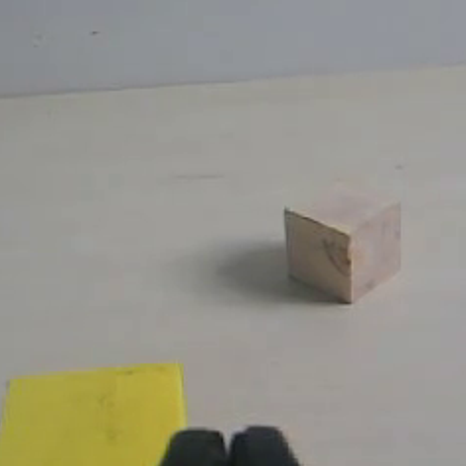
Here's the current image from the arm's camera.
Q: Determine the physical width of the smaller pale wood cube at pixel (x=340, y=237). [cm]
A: 5.4
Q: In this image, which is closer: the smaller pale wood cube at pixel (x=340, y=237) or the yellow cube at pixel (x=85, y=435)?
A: yellow cube
